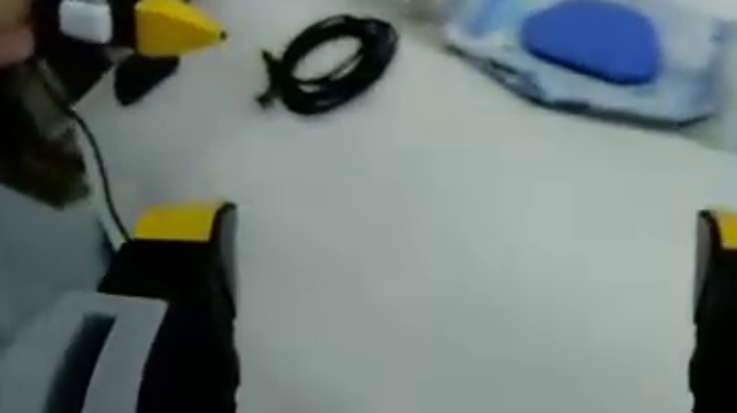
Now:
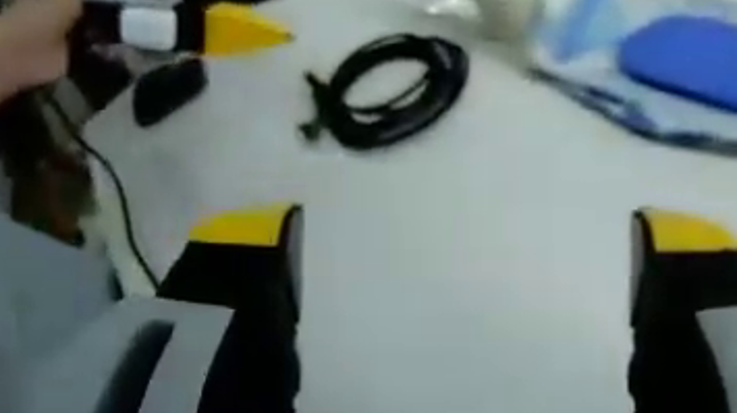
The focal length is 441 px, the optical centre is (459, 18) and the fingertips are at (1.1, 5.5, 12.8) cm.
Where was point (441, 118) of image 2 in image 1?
[373, 87]
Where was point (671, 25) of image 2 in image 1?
[573, 8]
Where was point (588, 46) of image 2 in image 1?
[497, 25]
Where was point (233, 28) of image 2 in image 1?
[164, 23]
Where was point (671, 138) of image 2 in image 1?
[558, 105]
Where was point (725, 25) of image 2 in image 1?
[622, 8]
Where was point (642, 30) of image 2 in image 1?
[546, 11]
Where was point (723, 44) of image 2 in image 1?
[617, 24]
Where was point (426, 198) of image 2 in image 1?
[357, 154]
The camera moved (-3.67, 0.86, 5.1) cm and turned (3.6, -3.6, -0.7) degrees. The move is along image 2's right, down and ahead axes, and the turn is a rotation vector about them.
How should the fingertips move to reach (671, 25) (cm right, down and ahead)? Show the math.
Same point in image 1: (573, 8)
Lens distortion: too large to triangulate
Depth by eye ~ 27.8 cm
Right of the camera ~ 14.6 cm
Down from the camera ~ 0.5 cm
Offset = (right, down, depth) - fingertips = (14.6, 0.5, 27.8) - (1.1, 5.5, 12.8) = (13.5, -5.0, 15.0) cm
Between the fingers? no
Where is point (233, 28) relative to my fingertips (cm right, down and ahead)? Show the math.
Same point in image 1: (164, 23)
Lens distortion: too large to triangulate
Depth by eye ~ 18.5 cm
Right of the camera ~ -10.5 cm
Down from the camera ~ 0.4 cm
Offset = (right, down, depth) - fingertips = (-10.5, 0.4, 18.5) - (1.1, 5.5, 12.8) = (-11.6, -5.1, 5.7) cm
Between the fingers? no
